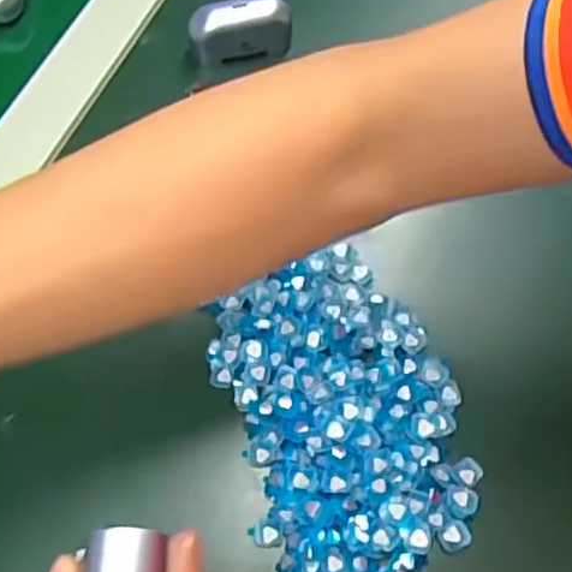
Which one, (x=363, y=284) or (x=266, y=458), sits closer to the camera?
(x=266, y=458)

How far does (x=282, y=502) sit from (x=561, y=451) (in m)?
0.15

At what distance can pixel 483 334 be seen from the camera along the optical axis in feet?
1.30

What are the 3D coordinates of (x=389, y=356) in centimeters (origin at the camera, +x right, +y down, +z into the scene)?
(4.7, 3.2, 34.2)

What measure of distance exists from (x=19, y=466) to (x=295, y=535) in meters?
0.14

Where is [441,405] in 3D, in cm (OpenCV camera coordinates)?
(6.8, 5.3, 33.3)

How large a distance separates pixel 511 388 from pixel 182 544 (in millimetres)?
225

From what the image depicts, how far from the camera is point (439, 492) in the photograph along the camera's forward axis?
313mm

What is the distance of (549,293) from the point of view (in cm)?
38.3

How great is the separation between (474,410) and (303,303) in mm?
114

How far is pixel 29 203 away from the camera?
216 mm

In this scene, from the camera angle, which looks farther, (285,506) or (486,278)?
(486,278)

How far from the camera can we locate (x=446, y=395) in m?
0.34

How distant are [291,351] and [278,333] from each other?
0.43 inches

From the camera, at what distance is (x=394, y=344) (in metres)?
0.34

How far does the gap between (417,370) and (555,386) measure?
89 mm

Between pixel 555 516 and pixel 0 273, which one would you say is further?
pixel 555 516

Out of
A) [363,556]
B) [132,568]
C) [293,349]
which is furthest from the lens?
[293,349]

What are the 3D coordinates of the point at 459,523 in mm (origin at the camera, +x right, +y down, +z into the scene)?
(70, 96, 308)

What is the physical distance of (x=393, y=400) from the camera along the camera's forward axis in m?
0.33

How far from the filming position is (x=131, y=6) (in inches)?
17.70

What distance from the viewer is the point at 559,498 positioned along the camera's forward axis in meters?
0.37

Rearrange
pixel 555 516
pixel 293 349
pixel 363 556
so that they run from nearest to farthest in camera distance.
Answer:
pixel 363 556, pixel 293 349, pixel 555 516
